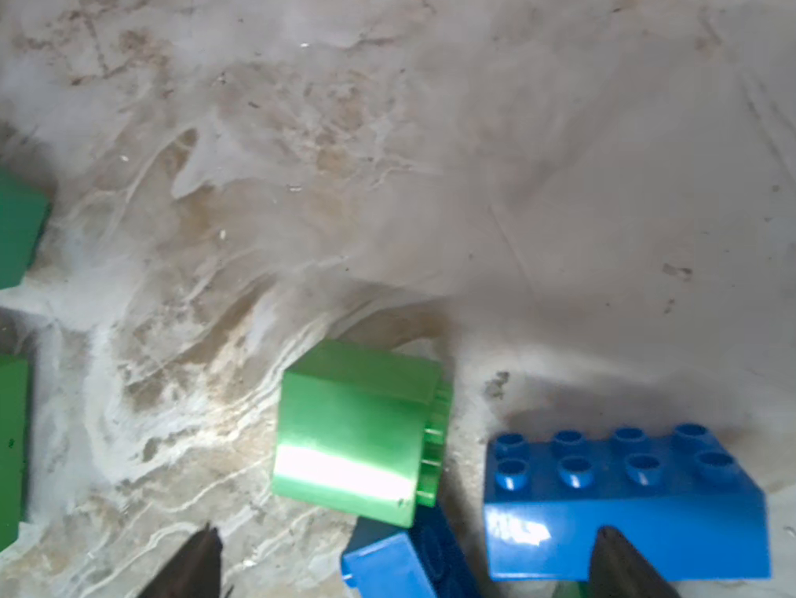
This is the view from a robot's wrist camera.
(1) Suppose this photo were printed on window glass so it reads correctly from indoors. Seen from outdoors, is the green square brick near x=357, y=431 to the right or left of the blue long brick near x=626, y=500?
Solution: right
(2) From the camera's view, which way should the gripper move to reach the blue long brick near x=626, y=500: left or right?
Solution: right
